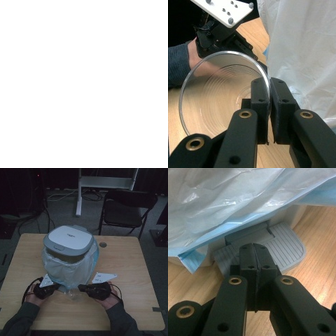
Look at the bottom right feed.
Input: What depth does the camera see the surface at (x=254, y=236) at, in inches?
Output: Roughly 5.1 inches.
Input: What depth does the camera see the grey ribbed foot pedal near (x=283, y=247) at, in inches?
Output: Roughly 4.8 inches.
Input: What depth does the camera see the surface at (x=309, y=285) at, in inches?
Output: Roughly 5.2 inches.
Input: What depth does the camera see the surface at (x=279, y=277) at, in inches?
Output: Roughly 3.0 inches.
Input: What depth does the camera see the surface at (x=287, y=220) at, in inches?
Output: Roughly 5.7 inches.
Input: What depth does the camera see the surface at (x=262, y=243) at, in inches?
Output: Roughly 4.9 inches.
